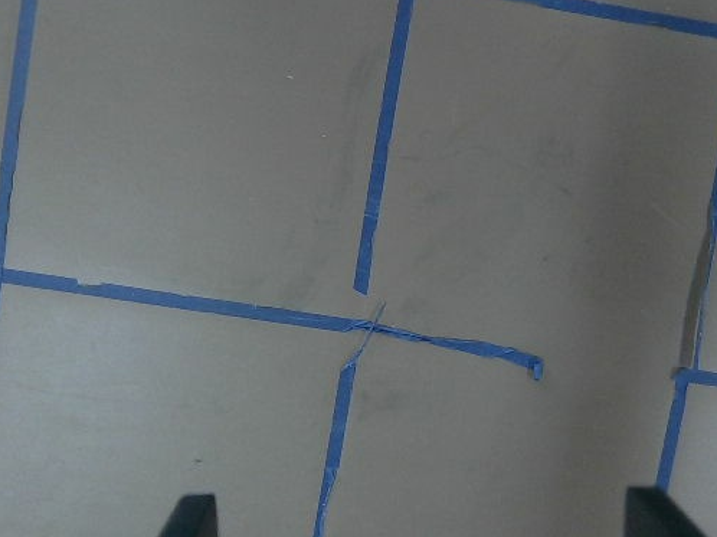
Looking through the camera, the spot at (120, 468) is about 47.2 centimetres away.
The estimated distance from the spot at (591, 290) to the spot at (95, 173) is 34.8 centimetres.
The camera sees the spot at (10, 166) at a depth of 44.7 centimetres.
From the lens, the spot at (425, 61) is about 44.9 centimetres away.
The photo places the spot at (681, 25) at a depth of 45.3 centimetres.
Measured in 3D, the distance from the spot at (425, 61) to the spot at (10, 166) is 28.5 centimetres.
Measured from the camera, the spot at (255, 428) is 47.1 centimetres away.
